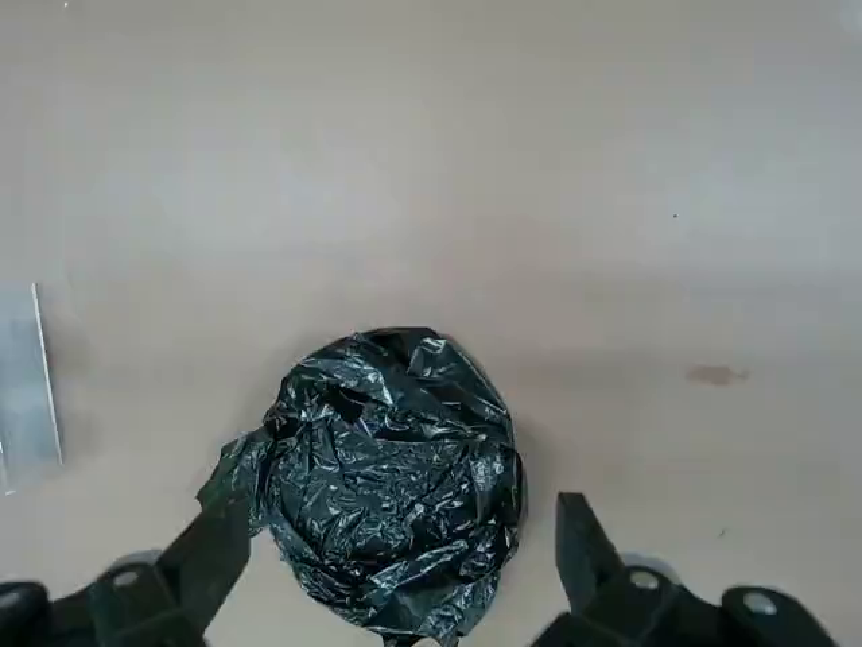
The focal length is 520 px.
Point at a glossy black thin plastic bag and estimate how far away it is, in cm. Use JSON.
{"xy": [381, 472], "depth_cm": 63.1}
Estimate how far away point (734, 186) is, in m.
0.58
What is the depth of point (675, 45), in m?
0.56
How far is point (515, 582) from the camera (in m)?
0.67
